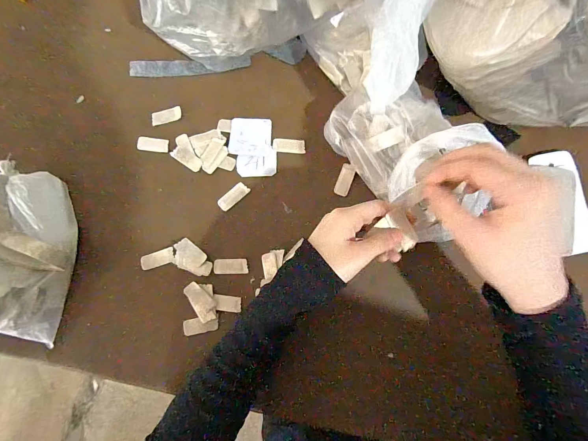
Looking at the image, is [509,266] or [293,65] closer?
[509,266]

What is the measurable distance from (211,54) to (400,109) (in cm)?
23.4

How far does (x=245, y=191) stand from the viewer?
378 mm

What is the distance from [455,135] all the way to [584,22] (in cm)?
12.0

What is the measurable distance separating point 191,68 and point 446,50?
0.309 metres

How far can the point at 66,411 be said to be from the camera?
1.005 meters

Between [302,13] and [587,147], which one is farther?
[587,147]

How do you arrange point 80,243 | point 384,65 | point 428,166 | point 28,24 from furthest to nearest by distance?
point 28,24 → point 80,243 → point 384,65 → point 428,166

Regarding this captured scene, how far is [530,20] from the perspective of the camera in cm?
24.6

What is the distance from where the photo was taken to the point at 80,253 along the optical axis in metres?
0.370

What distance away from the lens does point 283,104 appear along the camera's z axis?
1.290ft

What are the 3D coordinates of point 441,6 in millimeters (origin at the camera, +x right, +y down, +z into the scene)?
(143, -207, 290)

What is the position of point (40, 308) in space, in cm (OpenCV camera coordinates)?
(-29.4, 10.2, 34.7)

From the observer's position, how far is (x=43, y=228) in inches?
13.83

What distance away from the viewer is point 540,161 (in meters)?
0.366

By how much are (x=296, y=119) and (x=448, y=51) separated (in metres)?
0.181

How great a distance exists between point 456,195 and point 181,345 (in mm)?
329

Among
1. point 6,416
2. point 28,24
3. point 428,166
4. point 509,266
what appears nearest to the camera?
point 509,266

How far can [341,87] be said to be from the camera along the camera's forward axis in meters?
0.382

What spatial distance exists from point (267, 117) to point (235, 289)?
223 millimetres

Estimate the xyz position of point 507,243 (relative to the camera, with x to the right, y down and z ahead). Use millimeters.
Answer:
(156, 17, 218)

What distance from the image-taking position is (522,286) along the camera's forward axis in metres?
0.221

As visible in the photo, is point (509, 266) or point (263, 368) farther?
point (263, 368)
